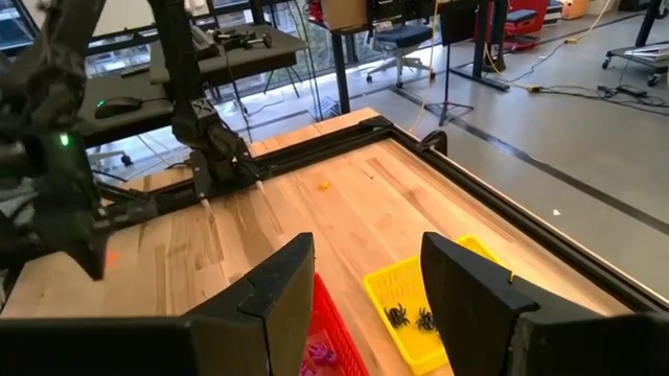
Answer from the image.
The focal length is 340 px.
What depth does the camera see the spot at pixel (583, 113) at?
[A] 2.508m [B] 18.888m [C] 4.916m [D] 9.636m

A

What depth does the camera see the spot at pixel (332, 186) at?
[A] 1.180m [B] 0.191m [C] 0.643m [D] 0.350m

C

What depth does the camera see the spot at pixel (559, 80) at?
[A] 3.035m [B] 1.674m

A

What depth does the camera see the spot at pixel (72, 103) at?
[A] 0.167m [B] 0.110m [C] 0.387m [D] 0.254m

C

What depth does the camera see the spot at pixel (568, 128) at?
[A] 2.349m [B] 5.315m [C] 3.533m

A

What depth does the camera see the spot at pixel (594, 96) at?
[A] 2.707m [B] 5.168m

A

